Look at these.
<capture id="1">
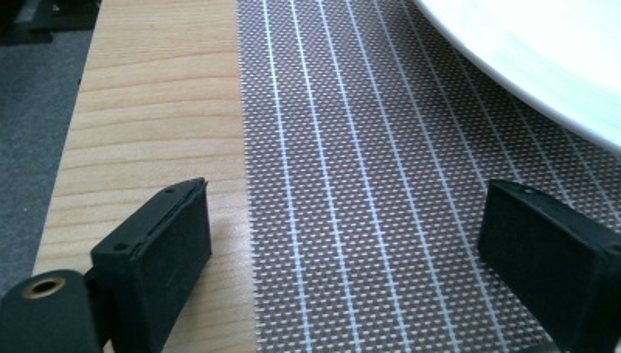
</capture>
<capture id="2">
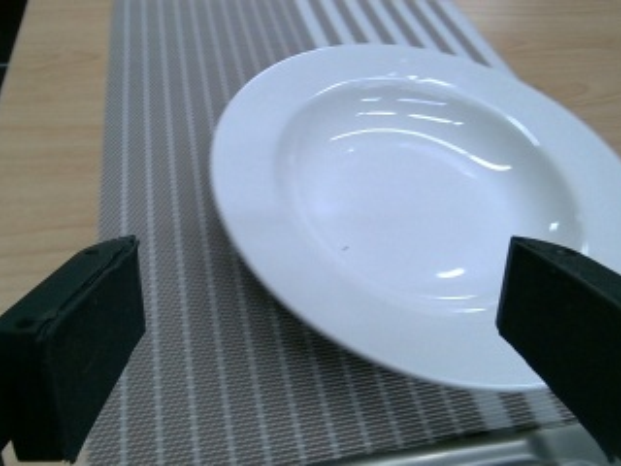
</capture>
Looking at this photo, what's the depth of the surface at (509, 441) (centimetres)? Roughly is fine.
17

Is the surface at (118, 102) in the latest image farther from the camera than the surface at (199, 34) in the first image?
Yes

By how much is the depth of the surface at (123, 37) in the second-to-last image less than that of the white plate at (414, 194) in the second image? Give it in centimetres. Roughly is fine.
9

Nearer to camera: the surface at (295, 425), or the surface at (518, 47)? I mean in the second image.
surface at (295, 425)

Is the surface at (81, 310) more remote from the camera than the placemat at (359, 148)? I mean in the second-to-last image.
No

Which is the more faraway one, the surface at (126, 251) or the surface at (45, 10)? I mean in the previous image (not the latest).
surface at (45, 10)

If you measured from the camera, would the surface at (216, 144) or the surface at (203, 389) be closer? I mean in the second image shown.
surface at (203, 389)

